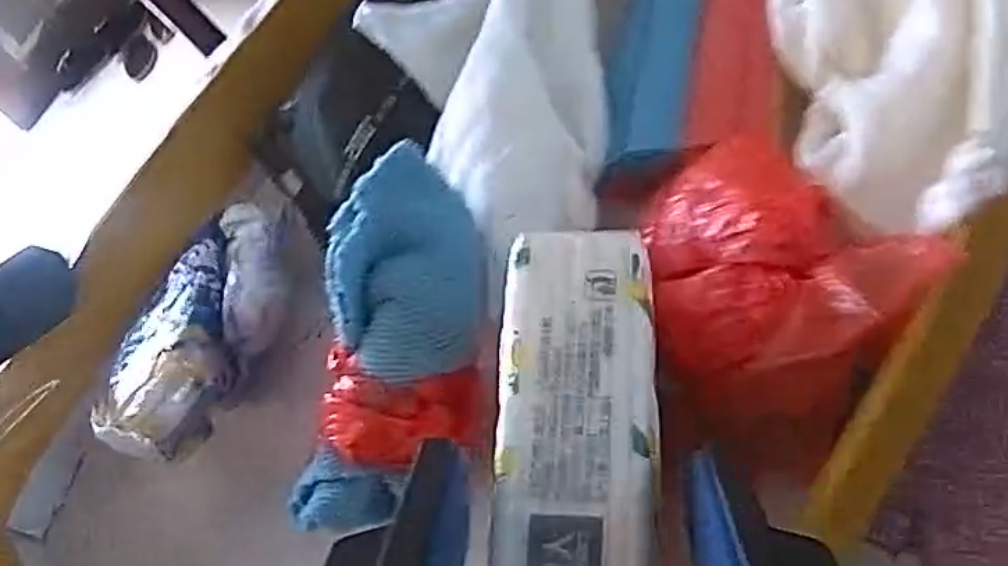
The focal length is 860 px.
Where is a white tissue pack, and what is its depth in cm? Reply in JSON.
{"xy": [570, 456], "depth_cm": 11.8}
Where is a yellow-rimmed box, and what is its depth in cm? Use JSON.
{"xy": [987, 239], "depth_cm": 13.2}
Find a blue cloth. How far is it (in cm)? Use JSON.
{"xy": [398, 276], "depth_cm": 17.1}
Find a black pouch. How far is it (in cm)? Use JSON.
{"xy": [362, 100], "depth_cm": 23.4}
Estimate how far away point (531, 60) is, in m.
0.201
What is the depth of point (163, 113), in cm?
207.0
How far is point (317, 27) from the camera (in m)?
0.278
